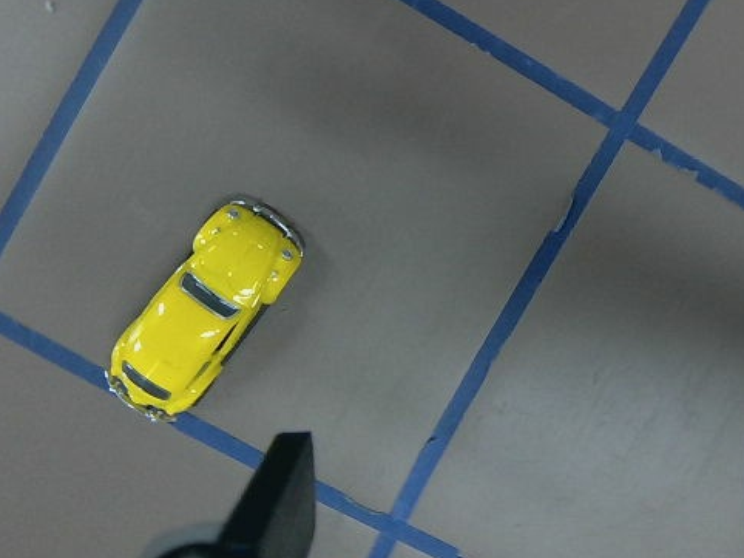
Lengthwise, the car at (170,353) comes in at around 4 inches.
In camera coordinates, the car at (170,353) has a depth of 12 inches.
